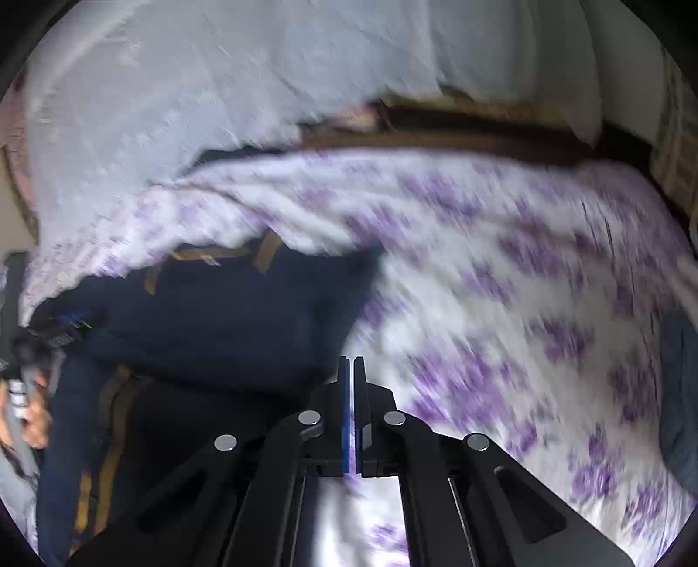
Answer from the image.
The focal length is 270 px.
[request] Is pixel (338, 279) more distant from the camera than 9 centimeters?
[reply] yes
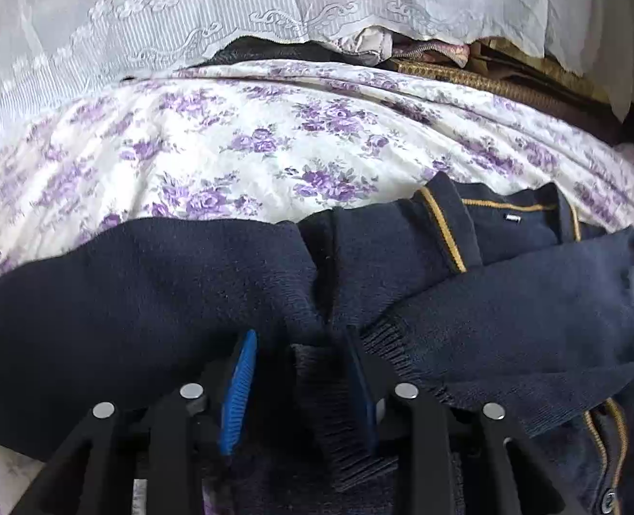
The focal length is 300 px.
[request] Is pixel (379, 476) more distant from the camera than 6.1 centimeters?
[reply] yes
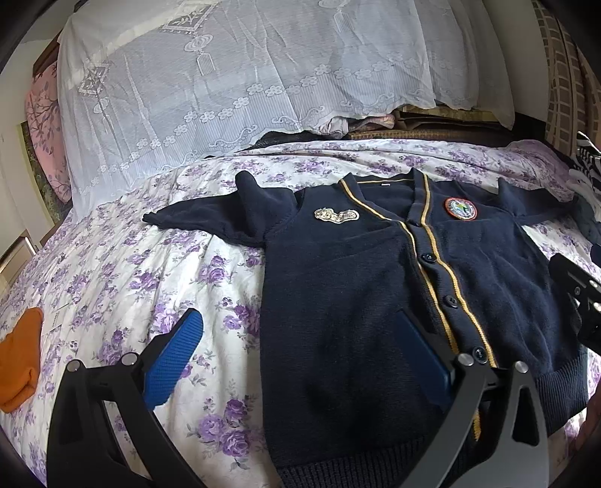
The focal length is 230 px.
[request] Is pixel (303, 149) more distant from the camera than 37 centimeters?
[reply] yes
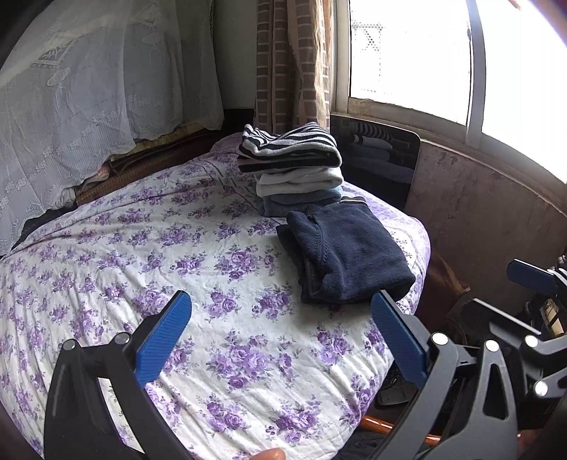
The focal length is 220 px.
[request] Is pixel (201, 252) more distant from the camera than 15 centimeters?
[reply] yes
